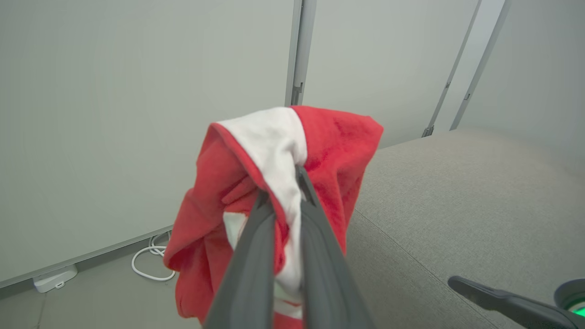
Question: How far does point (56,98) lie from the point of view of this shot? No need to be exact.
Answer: 0.42 m or so.

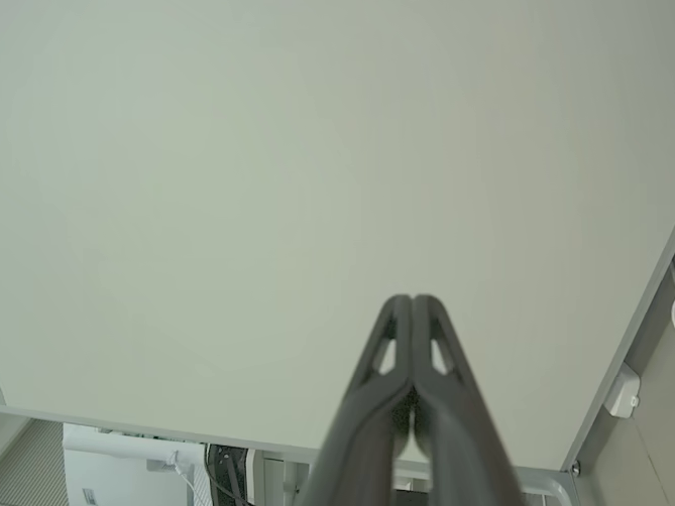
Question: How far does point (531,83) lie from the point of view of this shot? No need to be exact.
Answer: 0.64 m or so.

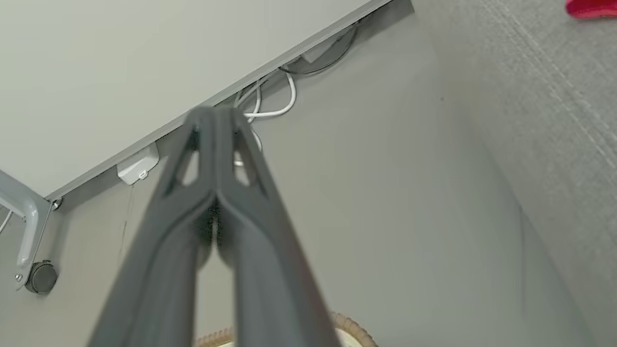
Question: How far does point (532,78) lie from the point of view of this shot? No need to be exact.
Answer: 0.26 m or so.

